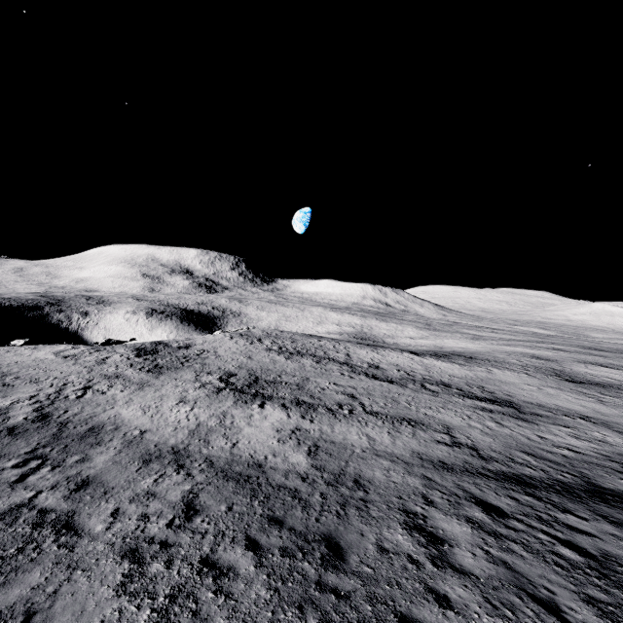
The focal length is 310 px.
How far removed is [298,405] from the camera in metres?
20.5

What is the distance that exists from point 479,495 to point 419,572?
525 cm

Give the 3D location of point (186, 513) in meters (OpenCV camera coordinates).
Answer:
(-3.45, 5.57, 8.59)

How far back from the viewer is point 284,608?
18.2 ft

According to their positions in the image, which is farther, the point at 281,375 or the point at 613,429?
the point at 281,375

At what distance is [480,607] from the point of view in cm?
589

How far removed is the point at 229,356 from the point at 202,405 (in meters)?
16.9

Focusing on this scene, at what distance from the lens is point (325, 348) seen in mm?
47188

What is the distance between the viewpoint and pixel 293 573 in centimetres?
645

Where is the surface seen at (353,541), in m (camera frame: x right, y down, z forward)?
(1.05, 5.71, 7.73)

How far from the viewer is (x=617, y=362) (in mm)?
61188

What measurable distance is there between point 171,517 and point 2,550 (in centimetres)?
347

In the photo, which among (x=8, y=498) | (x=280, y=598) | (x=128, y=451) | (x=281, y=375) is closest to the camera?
(x=280, y=598)

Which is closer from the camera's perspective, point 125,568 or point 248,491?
point 125,568

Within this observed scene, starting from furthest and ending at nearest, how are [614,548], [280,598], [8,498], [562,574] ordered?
[8,498]
[614,548]
[562,574]
[280,598]

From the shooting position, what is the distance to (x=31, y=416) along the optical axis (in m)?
15.5

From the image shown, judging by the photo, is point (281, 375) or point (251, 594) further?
point (281, 375)

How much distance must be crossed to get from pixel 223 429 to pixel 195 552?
29.6 ft

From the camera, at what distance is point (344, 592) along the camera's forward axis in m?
6.05

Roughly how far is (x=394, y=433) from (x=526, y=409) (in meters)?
14.7

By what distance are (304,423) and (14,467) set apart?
1188cm

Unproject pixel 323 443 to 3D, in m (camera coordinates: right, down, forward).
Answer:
(0.58, 6.31, 14.91)

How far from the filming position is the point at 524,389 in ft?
106
